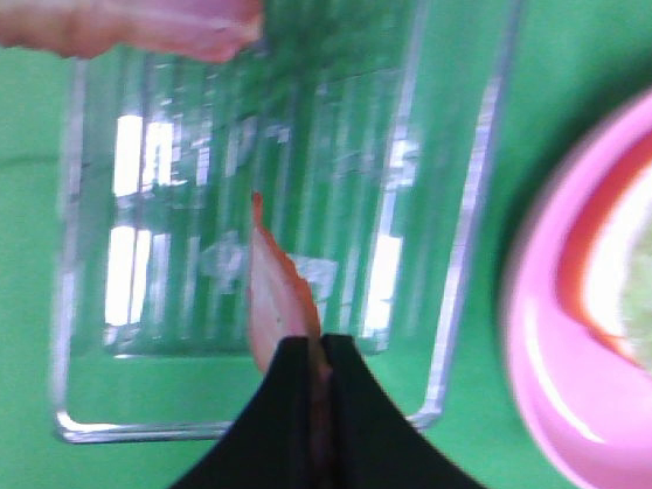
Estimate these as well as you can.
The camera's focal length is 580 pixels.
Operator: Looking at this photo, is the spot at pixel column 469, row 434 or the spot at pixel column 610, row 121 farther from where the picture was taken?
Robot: the spot at pixel column 469, row 434
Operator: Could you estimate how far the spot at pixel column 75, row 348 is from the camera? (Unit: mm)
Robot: 228 mm
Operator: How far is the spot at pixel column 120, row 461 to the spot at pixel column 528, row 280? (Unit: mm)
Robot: 184 mm
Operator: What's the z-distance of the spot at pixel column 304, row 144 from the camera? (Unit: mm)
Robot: 226 mm
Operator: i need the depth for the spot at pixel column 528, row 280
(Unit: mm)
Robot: 235 mm
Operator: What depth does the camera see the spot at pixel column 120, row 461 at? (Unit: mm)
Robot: 244 mm
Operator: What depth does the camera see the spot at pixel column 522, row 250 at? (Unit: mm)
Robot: 233 mm
